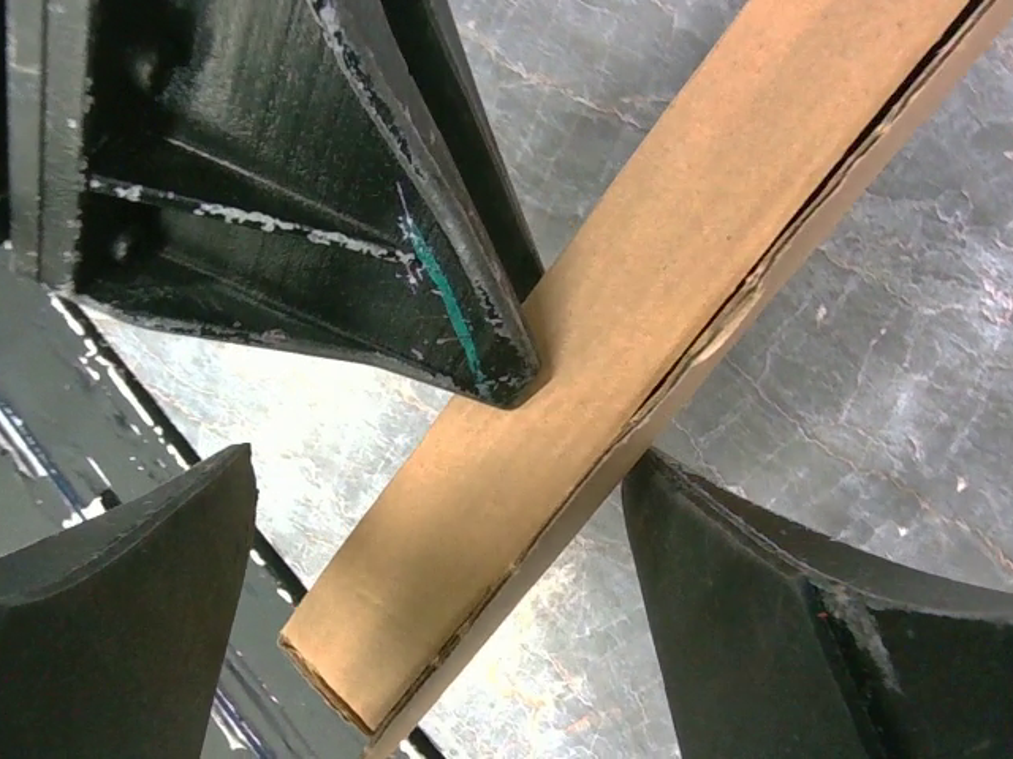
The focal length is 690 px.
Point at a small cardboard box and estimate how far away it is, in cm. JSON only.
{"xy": [823, 78], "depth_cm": 11.4}
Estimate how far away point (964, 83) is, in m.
0.22
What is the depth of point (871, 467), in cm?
23.6
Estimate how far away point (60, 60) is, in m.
0.08
